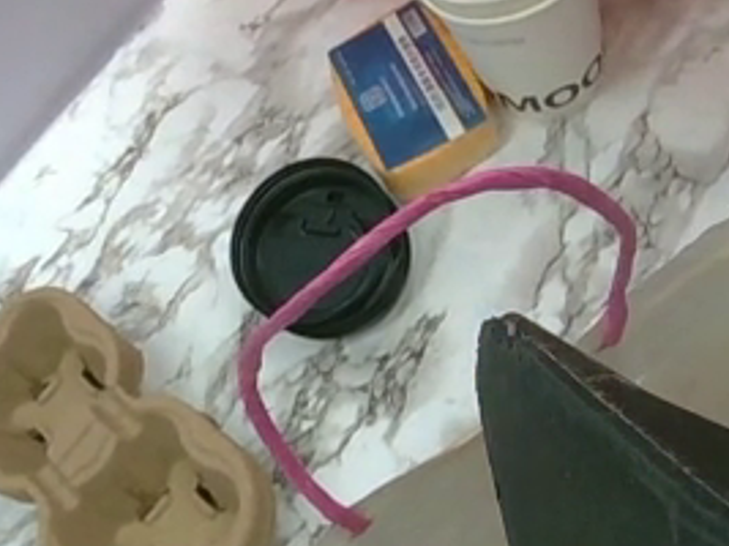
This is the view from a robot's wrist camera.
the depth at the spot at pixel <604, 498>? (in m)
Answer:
0.107 m
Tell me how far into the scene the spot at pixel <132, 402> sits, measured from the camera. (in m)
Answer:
0.538 m
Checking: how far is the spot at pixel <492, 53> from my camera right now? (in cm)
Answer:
53.8 cm
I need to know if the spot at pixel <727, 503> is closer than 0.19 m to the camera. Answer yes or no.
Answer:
yes
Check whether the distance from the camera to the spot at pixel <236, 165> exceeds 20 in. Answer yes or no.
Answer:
yes
